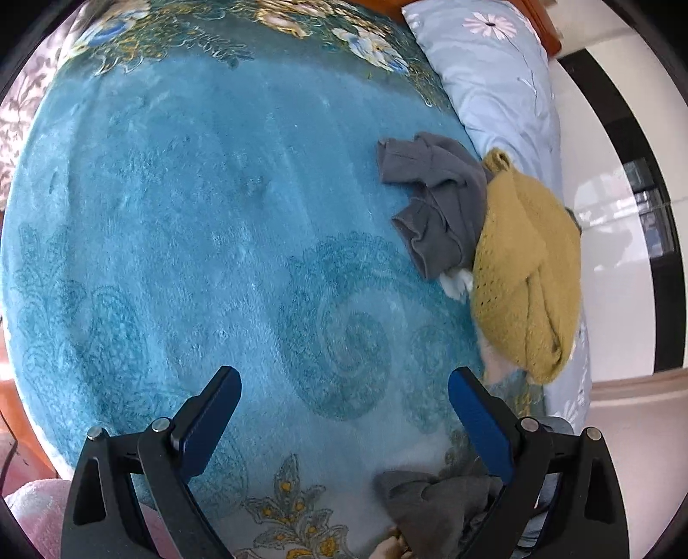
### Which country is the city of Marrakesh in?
Marrakesh is in Morocco.

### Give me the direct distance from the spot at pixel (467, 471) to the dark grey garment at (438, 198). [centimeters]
35.2 cm

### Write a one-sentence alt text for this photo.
A gripper reaches over a patterned bed covering with a few crumpled clothes and a pillow along one side.

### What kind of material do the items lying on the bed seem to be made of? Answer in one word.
Fabric

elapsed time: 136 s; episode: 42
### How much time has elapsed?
136 seconds

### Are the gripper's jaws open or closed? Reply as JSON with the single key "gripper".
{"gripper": "open"}

